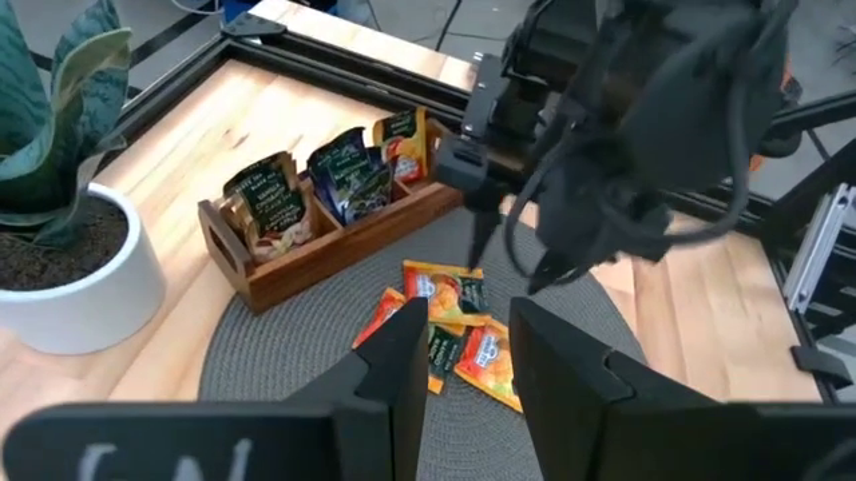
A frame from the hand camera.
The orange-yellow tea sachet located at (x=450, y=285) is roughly 7.4 cm across.
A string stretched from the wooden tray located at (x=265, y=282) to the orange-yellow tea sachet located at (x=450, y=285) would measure 15.9 cm.
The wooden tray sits 31.3 cm from the camera.
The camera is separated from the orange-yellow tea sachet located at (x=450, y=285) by 39.3 cm.
